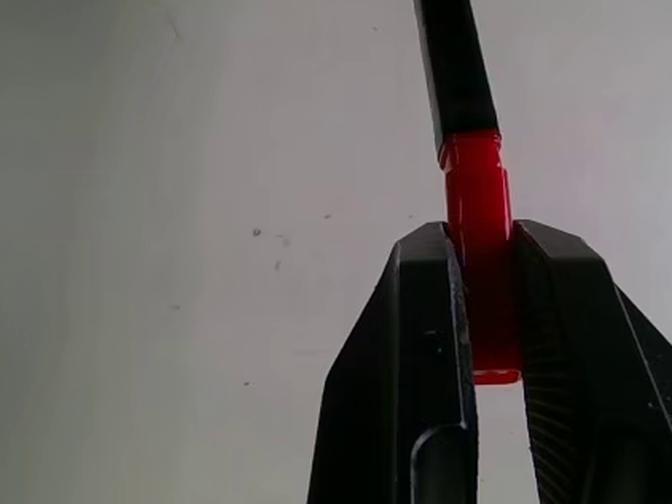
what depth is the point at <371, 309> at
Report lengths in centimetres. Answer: 7.2 cm.
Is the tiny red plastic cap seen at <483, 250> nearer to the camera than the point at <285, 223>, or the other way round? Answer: The tiny red plastic cap seen at <483, 250>.
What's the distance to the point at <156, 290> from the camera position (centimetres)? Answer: 17.0 cm.
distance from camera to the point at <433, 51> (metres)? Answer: 0.104 m.
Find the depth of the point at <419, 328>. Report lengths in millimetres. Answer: 67 mm.
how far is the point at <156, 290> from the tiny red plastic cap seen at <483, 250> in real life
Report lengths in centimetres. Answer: 10.4 cm.
